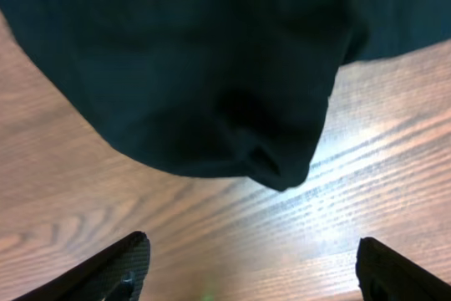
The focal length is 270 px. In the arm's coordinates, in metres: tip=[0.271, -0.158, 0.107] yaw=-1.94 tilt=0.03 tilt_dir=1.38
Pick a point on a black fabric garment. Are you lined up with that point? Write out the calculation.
Black fabric garment: at (195, 78)
Where the gripper would land: (259, 135)
Offset right in the picture ~ -0.043 m
Offset up in the picture ~ 0.036 m
Picture right, in the arm's axes = (cos(yaw), sin(yaw)) = (cos(-1.94), sin(-1.94)) = (-0.361, -0.933)
Picture up, in the arm's axes = (-sin(yaw), cos(yaw)) = (0.933, -0.361)
Move = offset right * picture right + offset up * picture up = -0.043 * (-0.361, -0.933) + 0.036 * (0.933, -0.361) = (0.049, 0.027) m
Target = tip + move = (0.271, -0.158) + (0.049, 0.027) = (0.320, -0.131) m
Length of the move = sqrt(0.049**2 + 0.027**2) = 0.056 m
Lined up (within 0.02 m)? 0.056 >= 0.02, so no
